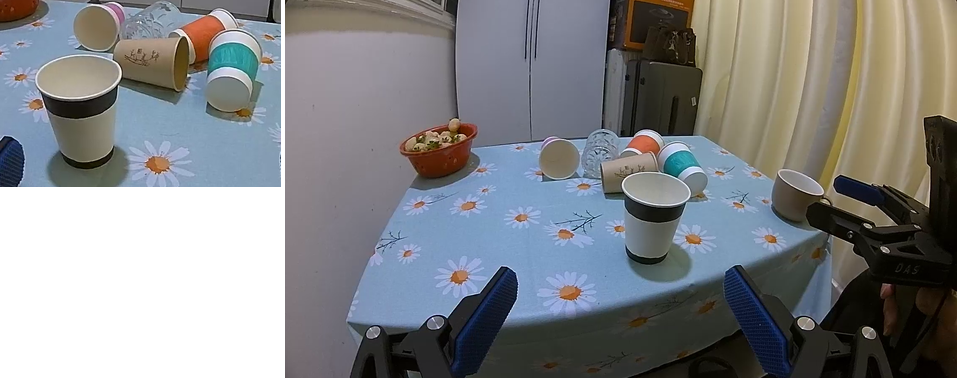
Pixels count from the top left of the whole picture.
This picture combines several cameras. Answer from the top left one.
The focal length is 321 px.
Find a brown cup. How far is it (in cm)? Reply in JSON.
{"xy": [150, 61], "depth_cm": 39.3}
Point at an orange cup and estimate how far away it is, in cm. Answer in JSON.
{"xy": [206, 31], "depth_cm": 45.9}
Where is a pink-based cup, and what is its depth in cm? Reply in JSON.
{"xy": [97, 27], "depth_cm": 50.3}
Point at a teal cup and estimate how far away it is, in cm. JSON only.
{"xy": [230, 71], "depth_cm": 35.3}
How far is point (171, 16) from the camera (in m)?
0.498
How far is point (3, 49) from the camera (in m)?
0.516
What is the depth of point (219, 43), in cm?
40.5
